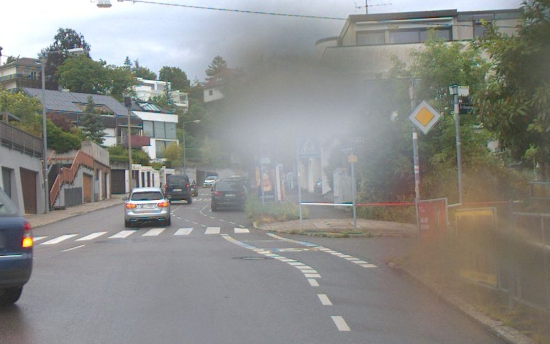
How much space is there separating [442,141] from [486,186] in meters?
2.28

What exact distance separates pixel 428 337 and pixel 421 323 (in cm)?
76

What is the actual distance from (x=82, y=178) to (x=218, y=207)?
748 inches

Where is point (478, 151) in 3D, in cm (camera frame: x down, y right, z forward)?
(-74, 751, 3455)

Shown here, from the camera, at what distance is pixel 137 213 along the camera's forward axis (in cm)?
3379

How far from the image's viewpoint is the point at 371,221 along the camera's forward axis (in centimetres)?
3289

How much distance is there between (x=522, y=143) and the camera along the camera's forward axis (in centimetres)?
1391

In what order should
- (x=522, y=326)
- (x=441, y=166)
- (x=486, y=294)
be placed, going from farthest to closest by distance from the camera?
(x=441, y=166), (x=486, y=294), (x=522, y=326)

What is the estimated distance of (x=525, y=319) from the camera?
9547 millimetres

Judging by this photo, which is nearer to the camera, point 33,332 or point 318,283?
point 33,332

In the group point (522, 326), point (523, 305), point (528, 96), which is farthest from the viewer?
point (528, 96)

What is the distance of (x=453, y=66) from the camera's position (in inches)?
1369

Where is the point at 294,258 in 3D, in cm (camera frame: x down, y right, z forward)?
(159, 36, 1769)

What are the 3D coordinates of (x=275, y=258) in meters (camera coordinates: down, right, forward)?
(1.59, 0.01, 17.73)

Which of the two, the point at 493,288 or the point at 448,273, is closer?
the point at 493,288

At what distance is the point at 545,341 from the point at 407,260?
25.1ft

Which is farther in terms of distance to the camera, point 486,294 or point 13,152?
point 13,152

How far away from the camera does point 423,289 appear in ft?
43.8

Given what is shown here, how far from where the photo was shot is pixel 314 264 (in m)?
16.5

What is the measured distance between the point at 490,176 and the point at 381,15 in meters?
15.7

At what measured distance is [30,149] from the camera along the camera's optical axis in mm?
47858

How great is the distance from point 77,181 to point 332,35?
776 inches

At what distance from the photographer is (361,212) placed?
36.5m
